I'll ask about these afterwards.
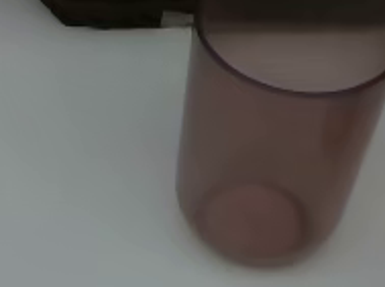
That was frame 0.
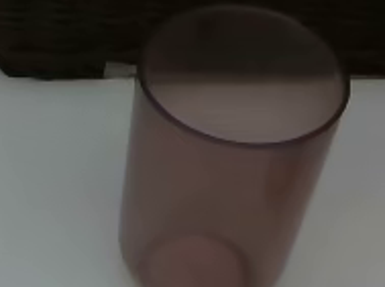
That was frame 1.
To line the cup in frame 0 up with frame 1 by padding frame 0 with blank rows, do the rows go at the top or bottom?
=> Top
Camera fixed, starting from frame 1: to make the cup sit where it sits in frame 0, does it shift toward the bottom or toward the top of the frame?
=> Toward the top
